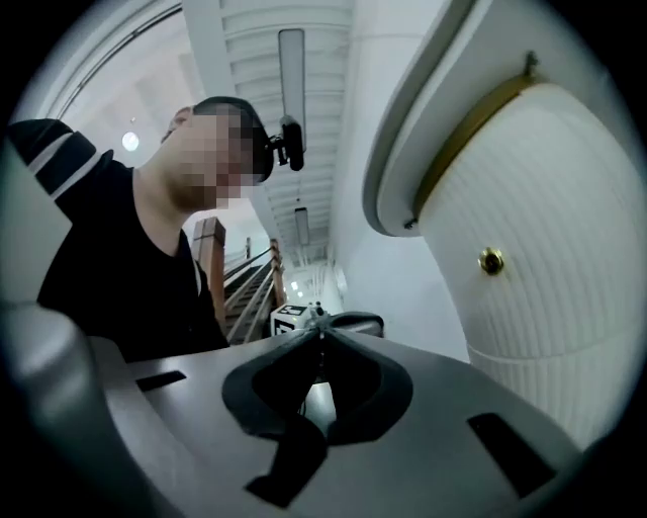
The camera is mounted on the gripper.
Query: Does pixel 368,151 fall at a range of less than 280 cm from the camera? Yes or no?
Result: yes
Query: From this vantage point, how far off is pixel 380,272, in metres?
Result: 1.468 m
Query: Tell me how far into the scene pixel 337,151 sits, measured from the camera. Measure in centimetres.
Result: 185.3 cm
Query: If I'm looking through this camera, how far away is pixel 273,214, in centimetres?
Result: 269.8 cm
